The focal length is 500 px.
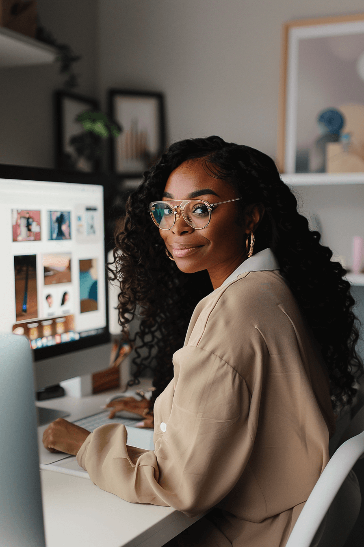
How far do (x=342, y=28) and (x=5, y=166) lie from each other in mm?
1858

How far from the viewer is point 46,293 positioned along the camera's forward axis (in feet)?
3.80

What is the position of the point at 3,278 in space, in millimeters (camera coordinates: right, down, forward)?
(-380, 10, 1058)

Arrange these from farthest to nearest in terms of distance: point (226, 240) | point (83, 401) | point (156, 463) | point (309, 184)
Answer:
point (309, 184), point (83, 401), point (226, 240), point (156, 463)

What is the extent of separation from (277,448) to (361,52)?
2000 mm

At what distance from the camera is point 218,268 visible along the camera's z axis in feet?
3.52

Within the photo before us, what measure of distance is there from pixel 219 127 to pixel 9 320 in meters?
1.81

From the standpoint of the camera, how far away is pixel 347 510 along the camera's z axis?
687mm

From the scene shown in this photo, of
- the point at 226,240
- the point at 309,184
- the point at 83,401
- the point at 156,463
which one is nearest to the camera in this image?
the point at 156,463

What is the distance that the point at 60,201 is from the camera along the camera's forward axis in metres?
1.19

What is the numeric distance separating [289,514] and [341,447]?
0.81 feet

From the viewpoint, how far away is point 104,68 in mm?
2795

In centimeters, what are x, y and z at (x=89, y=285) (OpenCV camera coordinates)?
(-24, 3, 130)

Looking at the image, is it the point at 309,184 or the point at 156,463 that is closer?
the point at 156,463

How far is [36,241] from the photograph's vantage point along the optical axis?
1132 millimetres

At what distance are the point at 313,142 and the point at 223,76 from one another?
598 millimetres

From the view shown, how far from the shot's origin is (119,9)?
2.72m

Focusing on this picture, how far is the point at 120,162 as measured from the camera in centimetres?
267

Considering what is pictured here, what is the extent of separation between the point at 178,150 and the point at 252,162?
0.16 m

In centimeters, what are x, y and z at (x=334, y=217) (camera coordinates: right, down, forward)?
(73, -26, 237)

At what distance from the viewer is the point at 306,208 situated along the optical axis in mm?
2293

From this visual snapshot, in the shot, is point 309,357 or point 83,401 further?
point 83,401
